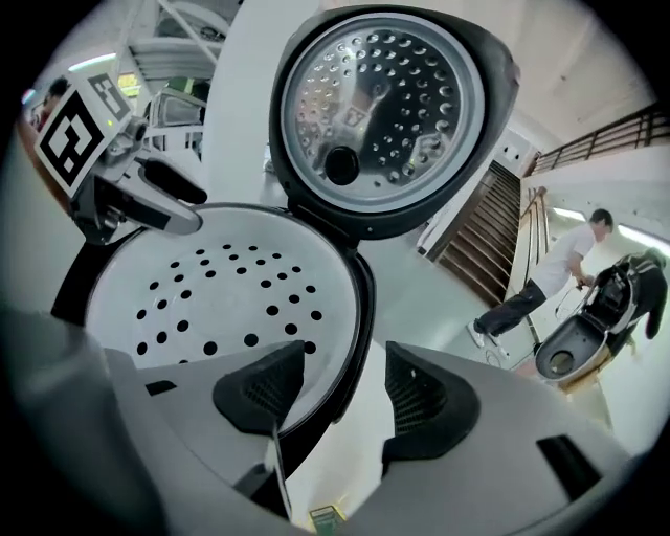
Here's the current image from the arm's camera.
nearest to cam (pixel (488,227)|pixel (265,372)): Pixel (265,372)
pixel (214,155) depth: 453 mm
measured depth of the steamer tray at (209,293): 127 mm
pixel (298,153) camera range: 183 mm
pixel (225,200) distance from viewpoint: 615 mm
